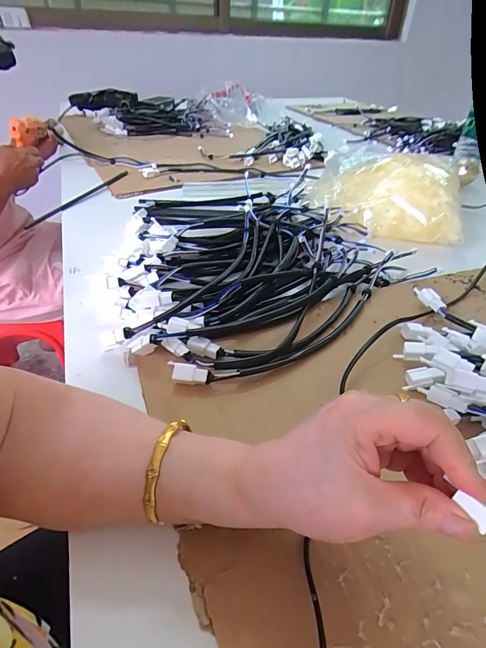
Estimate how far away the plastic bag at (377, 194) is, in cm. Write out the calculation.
Endpoints: (309, 195), (462, 225)
Actual size ≈ 25.0 cm
Size in the image = √((462 − 309)² + (225 − 195)²) = 156 px
Focal length ≈ 370 px
Depth = focal length × actual size ÷ size in the image = 370 × 25.0 ÷ 156 = 59.3 cm
